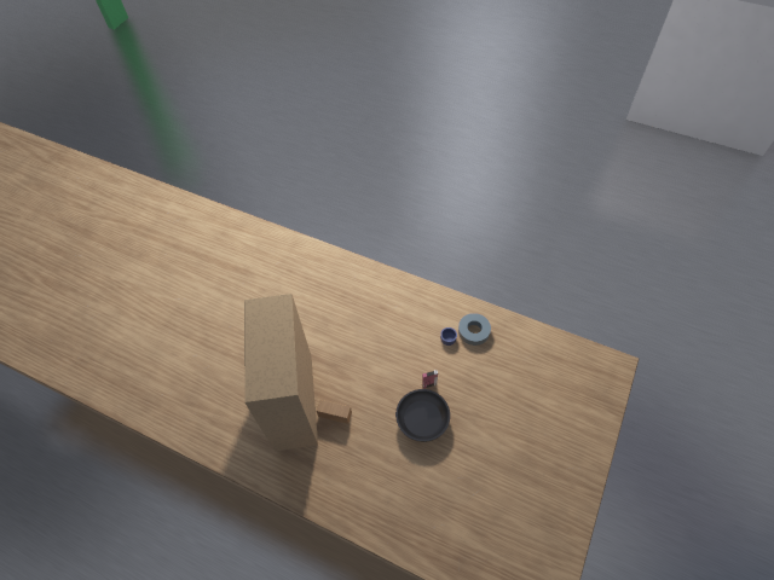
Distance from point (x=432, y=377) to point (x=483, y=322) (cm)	18.3
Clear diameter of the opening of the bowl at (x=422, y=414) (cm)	9.9
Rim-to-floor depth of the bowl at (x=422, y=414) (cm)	2.0
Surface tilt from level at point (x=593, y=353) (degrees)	0
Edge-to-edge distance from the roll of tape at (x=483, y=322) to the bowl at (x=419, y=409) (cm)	14.3
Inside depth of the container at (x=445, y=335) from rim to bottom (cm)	1.6
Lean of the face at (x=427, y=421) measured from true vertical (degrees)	90
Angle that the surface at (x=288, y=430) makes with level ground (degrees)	90
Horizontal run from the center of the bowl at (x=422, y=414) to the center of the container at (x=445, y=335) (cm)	19.1
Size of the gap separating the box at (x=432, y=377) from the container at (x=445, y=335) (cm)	8.7
